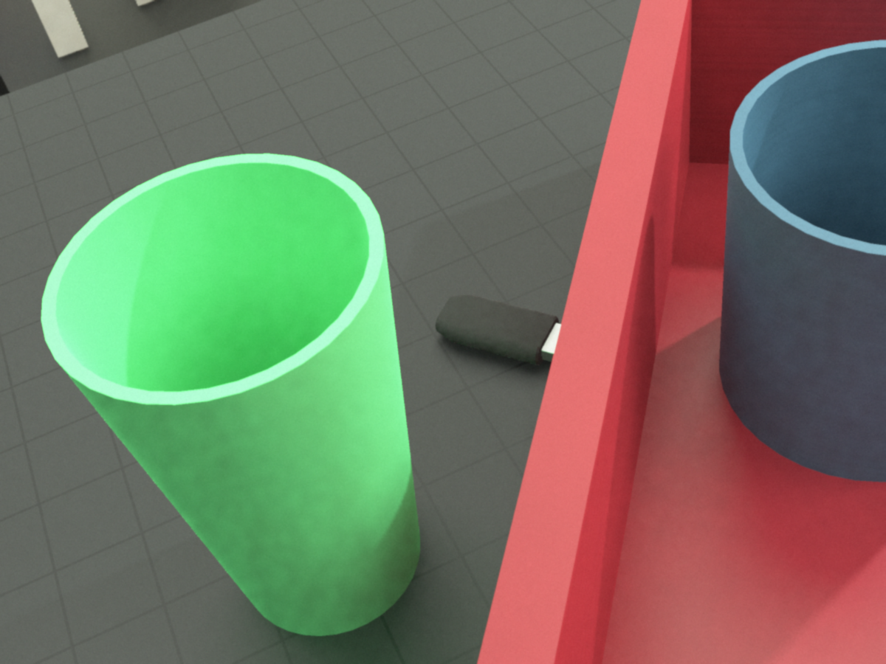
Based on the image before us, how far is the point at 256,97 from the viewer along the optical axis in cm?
47.2

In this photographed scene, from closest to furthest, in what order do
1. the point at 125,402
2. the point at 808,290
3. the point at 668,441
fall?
the point at 125,402 → the point at 808,290 → the point at 668,441

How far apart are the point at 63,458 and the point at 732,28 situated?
0.814 ft

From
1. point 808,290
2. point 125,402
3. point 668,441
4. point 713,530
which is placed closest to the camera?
point 125,402

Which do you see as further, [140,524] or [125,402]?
[140,524]

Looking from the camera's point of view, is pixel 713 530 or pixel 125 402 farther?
pixel 713 530

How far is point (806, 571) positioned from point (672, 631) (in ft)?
0.126

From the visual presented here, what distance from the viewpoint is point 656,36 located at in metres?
0.333

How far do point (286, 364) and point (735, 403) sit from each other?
0.516ft

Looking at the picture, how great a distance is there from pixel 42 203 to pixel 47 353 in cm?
8.3

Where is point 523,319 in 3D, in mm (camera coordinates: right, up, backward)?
(25, 4, -357)

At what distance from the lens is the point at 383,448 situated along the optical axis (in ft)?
0.848

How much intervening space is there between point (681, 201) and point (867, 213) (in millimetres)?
66

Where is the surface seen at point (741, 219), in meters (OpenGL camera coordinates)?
(0.072, 0.027, -0.277)

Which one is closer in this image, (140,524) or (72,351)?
(72,351)

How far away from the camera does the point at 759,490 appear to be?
12.20 inches

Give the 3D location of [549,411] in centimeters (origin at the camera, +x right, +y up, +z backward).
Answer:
(2.3, -1.7, -24.7)

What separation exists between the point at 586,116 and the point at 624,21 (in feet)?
0.204

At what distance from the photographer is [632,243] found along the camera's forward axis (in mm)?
278

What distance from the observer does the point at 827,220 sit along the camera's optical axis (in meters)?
0.339

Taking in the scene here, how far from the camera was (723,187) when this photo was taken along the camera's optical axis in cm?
39.1

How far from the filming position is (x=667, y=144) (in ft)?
1.061

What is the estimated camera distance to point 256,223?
0.270 m
